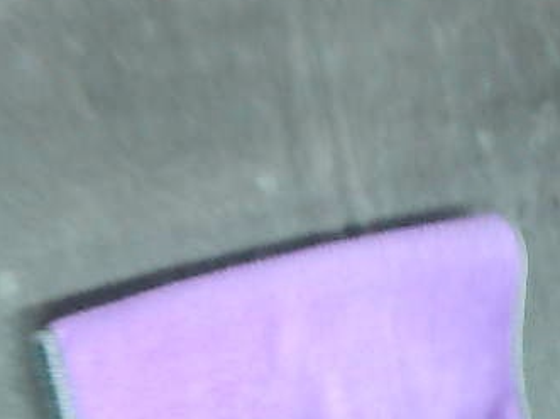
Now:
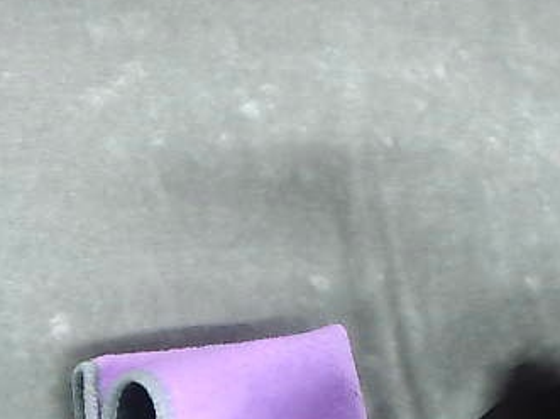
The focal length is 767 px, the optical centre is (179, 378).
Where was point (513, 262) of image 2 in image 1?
[465, 119]
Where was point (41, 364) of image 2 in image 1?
out of view
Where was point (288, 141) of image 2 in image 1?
[220, 21]
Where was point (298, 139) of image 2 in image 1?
[231, 16]
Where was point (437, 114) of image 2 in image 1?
out of view
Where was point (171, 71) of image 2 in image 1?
out of view
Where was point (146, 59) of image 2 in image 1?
out of view
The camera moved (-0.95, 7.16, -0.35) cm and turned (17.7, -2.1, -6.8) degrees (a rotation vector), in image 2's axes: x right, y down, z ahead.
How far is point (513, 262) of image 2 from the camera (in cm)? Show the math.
In image 1: (465, 119)
Lens distortion: small
Corrected for the turn = (465, 119) rotated by (-17.7, 2.1, 6.8) degrees = (497, 398)
Disparity in y = 398 - 262 = 136 px
Pixels from centre = 398 - 378 = 20 px
Depth = (focal length * move down - pixels from centre * move ahead) / disparity = (767 * 7.16 - 20 * (-0.35)) / 136 = (5491.72 - (-7)) / 136 = 5498.72 / 136 = 40.4 cm
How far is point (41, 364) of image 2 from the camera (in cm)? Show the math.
In image 1: out of view, so can't triangulate
Depth ≈ 30.3 cm
